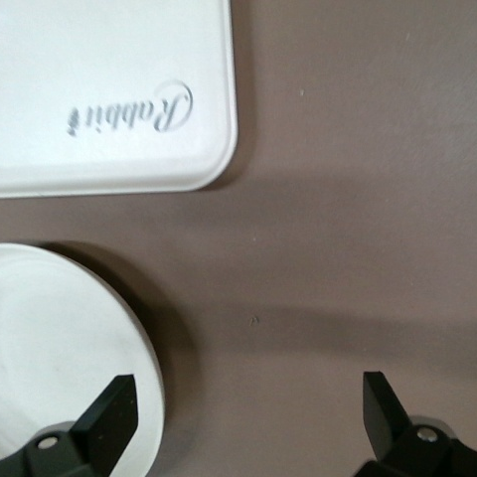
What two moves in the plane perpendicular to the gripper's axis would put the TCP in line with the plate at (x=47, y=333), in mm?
Move 154 mm to the left and 21 mm down.
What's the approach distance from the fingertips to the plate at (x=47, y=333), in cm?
11.3 cm or so.
